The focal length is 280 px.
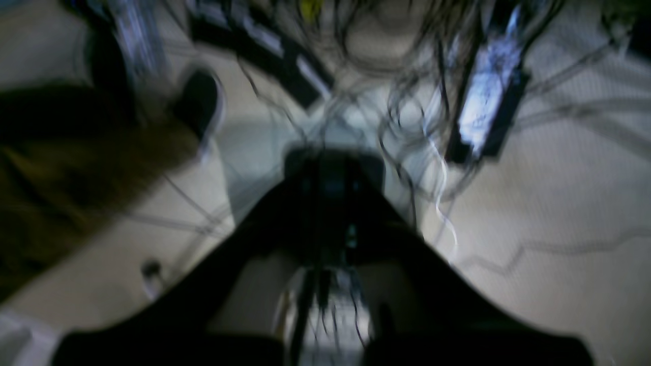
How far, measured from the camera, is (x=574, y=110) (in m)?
0.251
